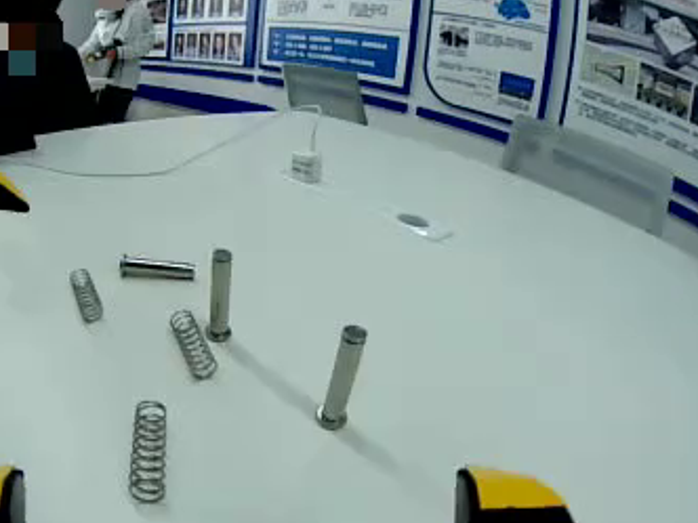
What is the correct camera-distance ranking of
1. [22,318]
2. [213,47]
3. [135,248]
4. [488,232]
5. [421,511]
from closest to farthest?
[421,511]
[22,318]
[135,248]
[488,232]
[213,47]

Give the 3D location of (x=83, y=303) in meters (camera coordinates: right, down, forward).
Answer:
(-0.175, 0.028, 0.256)

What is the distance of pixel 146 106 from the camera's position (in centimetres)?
381.7

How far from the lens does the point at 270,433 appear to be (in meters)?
0.206

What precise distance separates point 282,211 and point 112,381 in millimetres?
310

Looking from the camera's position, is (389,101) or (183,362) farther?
(389,101)

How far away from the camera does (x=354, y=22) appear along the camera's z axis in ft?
7.629

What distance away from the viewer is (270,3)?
261.2 cm

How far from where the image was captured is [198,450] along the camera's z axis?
185mm

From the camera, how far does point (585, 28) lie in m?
1.619

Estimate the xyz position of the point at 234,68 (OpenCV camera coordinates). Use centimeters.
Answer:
(-79.1, -144.8, 299.4)

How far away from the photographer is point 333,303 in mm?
331

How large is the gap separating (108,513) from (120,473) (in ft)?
0.074

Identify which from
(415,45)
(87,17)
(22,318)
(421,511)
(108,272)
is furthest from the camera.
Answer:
(87,17)

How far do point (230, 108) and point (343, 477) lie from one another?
3.336 meters

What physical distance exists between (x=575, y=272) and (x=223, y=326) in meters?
0.434

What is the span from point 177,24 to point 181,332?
385.4 centimetres

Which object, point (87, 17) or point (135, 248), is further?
point (87, 17)

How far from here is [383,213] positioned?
54.4 cm

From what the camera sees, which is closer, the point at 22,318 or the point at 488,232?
the point at 22,318

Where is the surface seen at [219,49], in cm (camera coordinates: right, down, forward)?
(-91.5, -164.4, 301.8)

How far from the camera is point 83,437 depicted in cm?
17.0

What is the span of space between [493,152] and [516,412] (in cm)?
206.2
